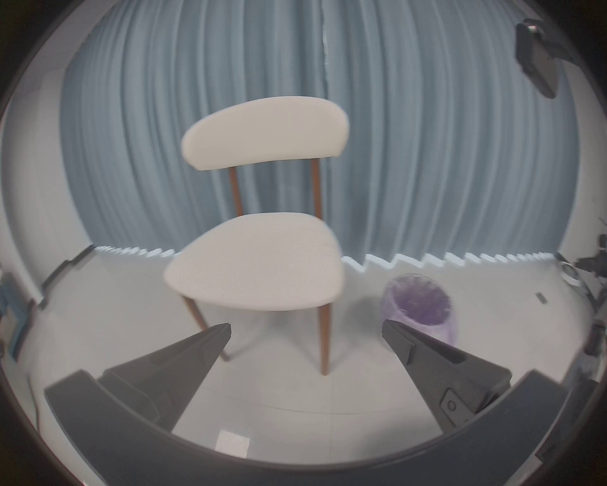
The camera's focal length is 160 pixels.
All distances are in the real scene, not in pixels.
The direct distance between point [262, 168] and point [235, 312] works out to 70.7 cm.
Taking depth into account, point [249, 306] and point [365, 361] are 52.0 cm apart.
Seen from the camera, point [400, 132] lies at a depth of 59.5 cm.
Comparing how far point [365, 361] and point [394, 128] are from the camera, the nearer is point [365, 361].
From point [381, 182] to point [400, 132] it is 26.6 cm.
Looking through the camera, point [262, 168] is about 74.2 cm away.
By my estimate, point [381, 182] is 77.2 cm from the camera.
